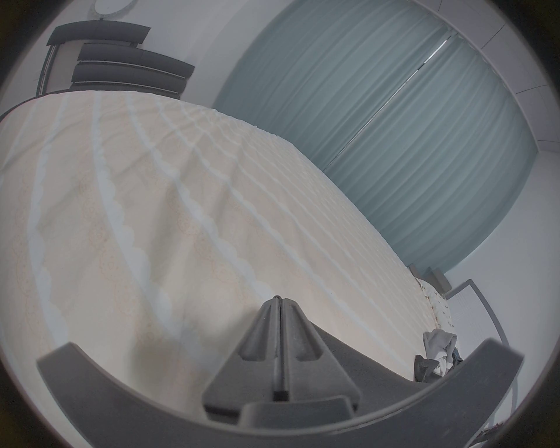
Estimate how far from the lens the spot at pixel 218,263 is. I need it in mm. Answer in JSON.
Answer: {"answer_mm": 129}
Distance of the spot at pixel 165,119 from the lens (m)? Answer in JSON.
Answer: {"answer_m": 0.221}
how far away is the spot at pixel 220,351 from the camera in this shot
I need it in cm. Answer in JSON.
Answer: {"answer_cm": 8.2}
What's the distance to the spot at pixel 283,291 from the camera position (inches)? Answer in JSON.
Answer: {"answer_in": 6.0}
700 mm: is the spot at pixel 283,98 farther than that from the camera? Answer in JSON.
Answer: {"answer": true}
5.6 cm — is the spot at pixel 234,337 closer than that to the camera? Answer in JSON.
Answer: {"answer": false}
